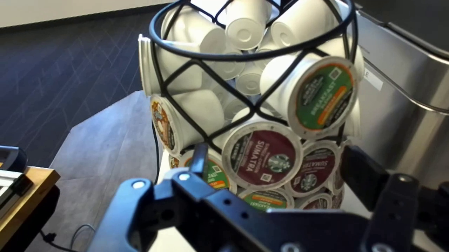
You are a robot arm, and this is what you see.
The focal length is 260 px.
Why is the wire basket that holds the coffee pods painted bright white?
The wire basket is not white; it is dark, appearing black.

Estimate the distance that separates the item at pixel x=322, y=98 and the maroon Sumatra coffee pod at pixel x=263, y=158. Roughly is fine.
approximately 5 cm

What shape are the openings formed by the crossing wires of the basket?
The openings are roughly diamond-shaped.

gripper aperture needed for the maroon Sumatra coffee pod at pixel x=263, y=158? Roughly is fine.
approximately 5 cm

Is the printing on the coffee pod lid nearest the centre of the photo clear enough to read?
Yes, the large lettering on that lid is legible, although its smaller print is not.

